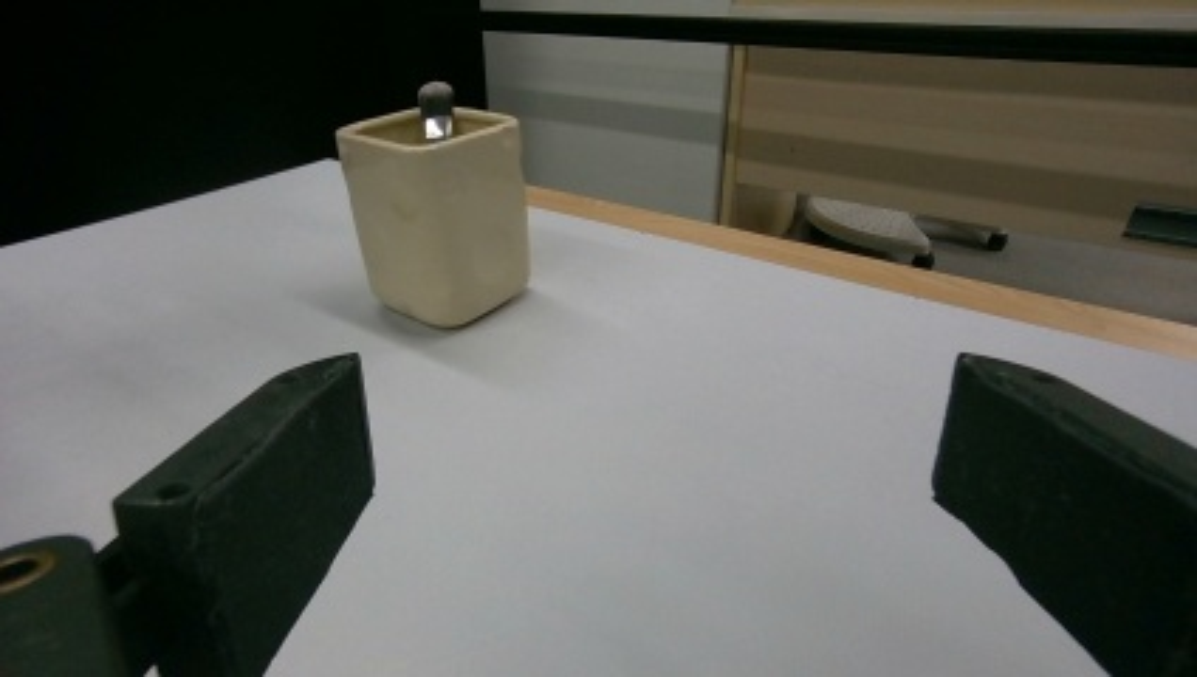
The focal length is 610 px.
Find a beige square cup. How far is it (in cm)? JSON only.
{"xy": [438, 198], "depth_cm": 30.7}
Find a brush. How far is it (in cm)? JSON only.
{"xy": [433, 97], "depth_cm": 34.9}
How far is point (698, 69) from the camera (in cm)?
143.2
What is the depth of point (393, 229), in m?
0.324
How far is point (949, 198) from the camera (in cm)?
128.2
